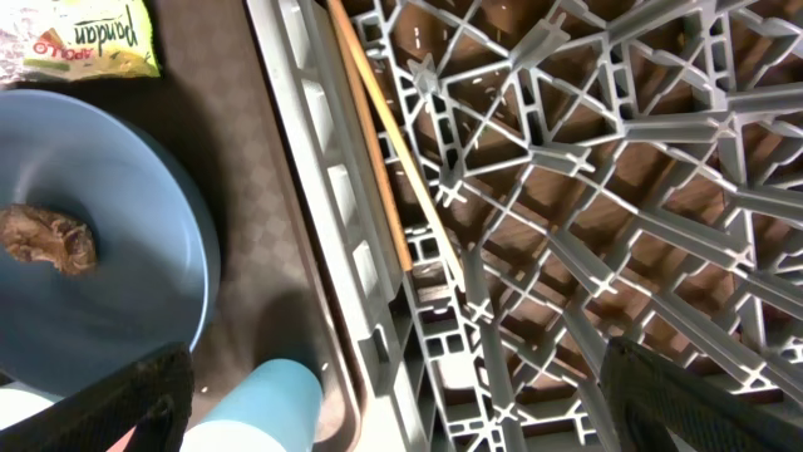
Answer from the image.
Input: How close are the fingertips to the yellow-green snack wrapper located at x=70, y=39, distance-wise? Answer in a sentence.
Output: From the fingertips, the distance to the yellow-green snack wrapper located at x=70, y=39 comes to 31.1 centimeters.
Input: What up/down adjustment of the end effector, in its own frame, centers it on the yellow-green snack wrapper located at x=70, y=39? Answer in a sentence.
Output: The TCP, moving up or down in the tool frame to center on the yellow-green snack wrapper located at x=70, y=39, needs to go 7.1 centimeters up.
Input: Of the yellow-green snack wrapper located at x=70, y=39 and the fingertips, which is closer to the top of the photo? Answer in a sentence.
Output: The yellow-green snack wrapper located at x=70, y=39 is closer to the top edge than the fingertips.
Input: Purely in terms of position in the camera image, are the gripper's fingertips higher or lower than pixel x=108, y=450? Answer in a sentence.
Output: The gripper's fingertips are higher in the camera image.
